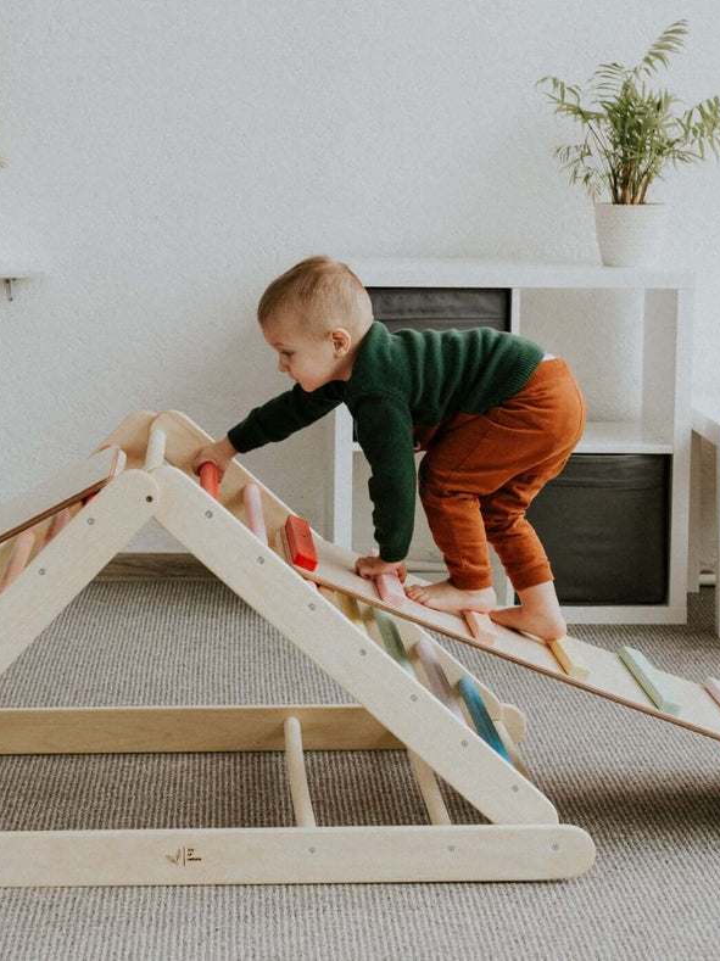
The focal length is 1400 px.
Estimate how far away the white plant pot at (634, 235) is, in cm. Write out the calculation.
Edges: (595, 233), (664, 233)
Actual size ≈ 16.5 cm
Size in the image = 664 − 595 = 69 px
Depth = focal length × actual size ÷ size in the image = 1400 × 16.5 ÷ 69 = 334.8 cm
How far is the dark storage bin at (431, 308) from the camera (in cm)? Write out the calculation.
Edges: (373, 308), (511, 308)
Actual size ≈ 32.0 cm
Size in the image = 511 − 373 = 138 px
Depth = focal length × actual size ÷ size in the image = 1400 × 32.0 ÷ 138 = 324.6 cm
